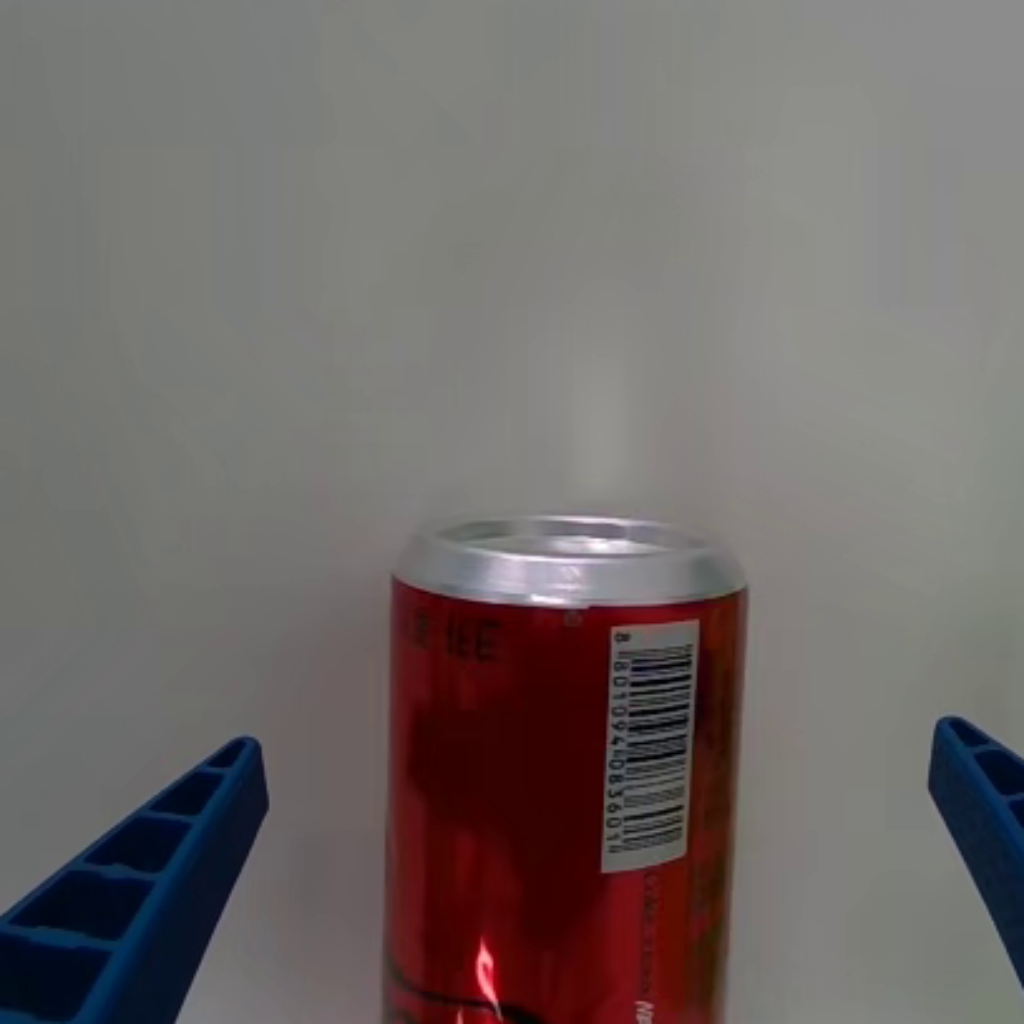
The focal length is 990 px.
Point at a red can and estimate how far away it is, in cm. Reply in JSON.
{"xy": [567, 922], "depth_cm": 12.6}
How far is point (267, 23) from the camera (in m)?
0.157
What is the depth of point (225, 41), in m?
0.156
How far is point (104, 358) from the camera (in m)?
0.154
